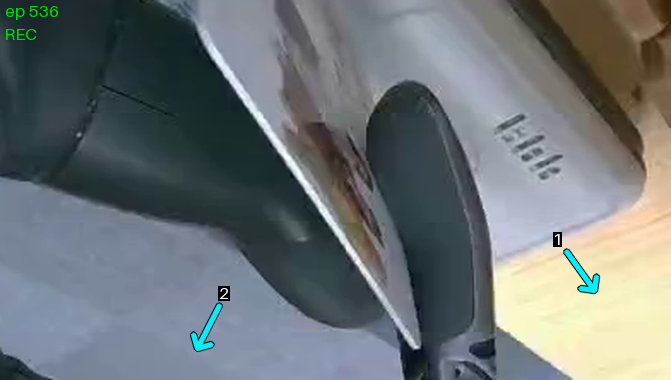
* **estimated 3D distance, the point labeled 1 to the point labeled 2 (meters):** 1.80
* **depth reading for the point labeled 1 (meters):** 0.27
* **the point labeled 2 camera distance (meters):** 1.97
